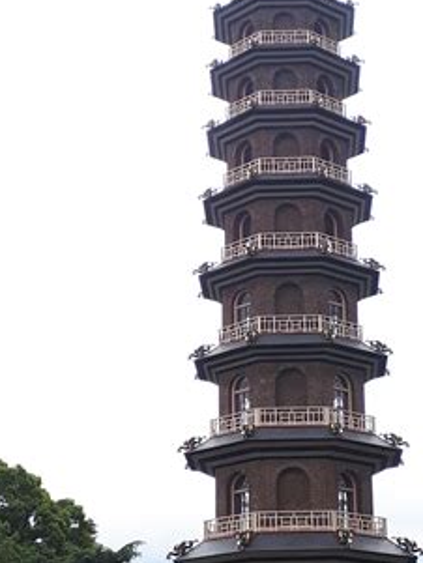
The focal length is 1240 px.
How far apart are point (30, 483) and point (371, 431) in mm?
24793

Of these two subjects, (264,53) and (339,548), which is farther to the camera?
(264,53)

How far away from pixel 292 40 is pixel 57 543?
1096 inches

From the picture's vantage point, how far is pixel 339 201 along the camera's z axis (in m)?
43.5

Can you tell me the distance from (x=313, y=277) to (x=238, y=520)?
8.62 meters

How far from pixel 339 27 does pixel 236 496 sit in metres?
18.5

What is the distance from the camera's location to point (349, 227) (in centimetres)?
4429

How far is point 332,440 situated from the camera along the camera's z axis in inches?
1515

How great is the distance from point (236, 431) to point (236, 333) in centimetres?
362

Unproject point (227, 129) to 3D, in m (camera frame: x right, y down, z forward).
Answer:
(0.59, -5.48, 45.01)

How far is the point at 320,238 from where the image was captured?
41892 millimetres

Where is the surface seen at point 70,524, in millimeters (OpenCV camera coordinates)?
(-7126, 12284, 62366)

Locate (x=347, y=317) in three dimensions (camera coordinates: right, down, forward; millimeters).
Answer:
(4677, 1224, 42405)

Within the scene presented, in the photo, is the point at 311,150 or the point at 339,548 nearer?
the point at 339,548

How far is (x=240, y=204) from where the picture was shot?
143 ft

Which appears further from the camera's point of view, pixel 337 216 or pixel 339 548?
pixel 337 216

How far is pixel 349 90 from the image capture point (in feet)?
153

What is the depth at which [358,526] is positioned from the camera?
38.8 metres

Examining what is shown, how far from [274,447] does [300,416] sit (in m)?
1.48

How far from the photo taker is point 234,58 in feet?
150

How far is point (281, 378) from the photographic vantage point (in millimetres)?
40657
